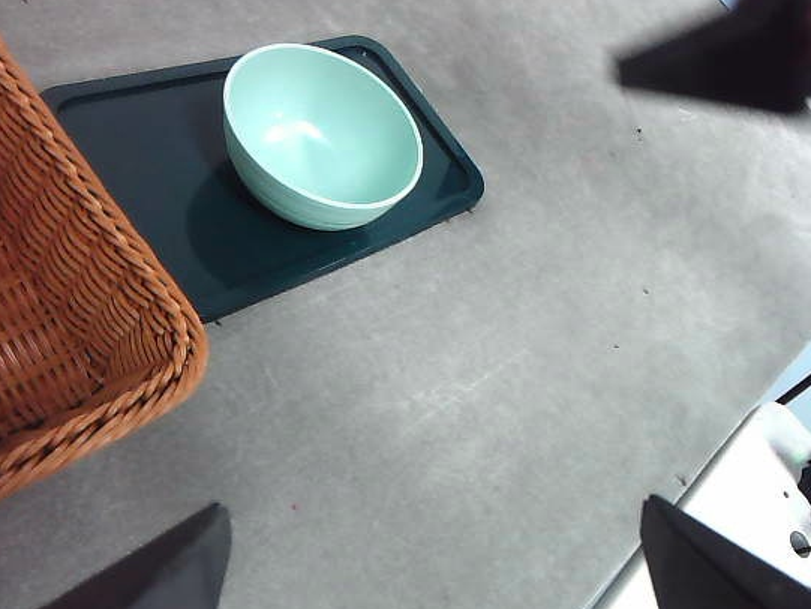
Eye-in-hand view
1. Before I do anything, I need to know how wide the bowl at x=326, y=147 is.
5 inches
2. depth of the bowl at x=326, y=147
18 inches
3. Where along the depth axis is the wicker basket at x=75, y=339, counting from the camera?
13 inches
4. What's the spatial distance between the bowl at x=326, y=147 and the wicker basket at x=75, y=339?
8 inches
